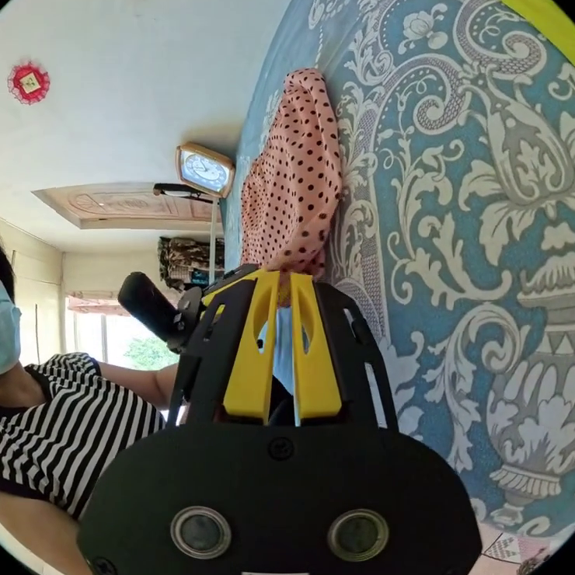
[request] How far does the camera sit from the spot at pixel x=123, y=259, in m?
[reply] about 2.344 m
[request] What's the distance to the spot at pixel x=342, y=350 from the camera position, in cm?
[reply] about 7.7 cm
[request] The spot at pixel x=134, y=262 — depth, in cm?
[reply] about 239.8 cm
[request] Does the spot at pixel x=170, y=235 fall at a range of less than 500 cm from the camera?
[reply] yes
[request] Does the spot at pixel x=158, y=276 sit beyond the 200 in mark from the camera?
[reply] no
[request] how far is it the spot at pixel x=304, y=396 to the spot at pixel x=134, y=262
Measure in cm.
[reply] about 309.2 cm
